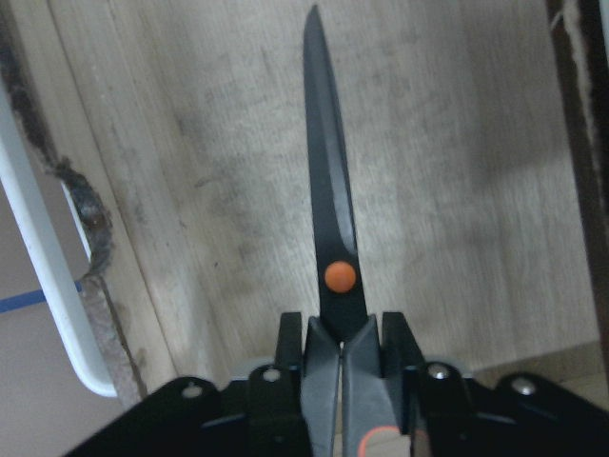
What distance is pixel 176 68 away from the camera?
0.21m

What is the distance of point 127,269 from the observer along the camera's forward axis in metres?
0.20

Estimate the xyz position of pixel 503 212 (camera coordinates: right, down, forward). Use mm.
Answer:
(97, -7, 219)

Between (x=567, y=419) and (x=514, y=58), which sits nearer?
(x=567, y=419)

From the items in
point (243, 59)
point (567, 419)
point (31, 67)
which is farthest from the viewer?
point (243, 59)

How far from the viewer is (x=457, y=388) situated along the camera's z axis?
102 mm

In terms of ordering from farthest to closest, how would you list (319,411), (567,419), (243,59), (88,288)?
(243,59)
(88,288)
(319,411)
(567,419)

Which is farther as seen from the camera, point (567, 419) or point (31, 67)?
point (31, 67)

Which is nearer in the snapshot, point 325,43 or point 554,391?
point 554,391

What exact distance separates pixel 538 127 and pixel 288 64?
12.6cm

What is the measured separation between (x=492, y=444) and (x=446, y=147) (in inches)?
6.06

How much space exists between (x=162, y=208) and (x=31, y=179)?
0.06 meters

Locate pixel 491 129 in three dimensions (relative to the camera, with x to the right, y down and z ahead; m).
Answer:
(0.089, -0.048, 0.215)

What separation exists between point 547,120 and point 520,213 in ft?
0.16

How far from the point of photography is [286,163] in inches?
8.53

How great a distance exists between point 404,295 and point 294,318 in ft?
0.31

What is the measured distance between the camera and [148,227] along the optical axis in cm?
21.3

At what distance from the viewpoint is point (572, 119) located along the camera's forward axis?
0.462ft

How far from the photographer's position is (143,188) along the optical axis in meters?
0.21

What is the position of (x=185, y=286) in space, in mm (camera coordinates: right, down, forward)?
(-62, 29, 220)

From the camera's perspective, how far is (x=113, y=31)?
0.687ft

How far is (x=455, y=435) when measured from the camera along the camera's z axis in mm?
87

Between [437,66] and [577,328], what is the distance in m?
0.15
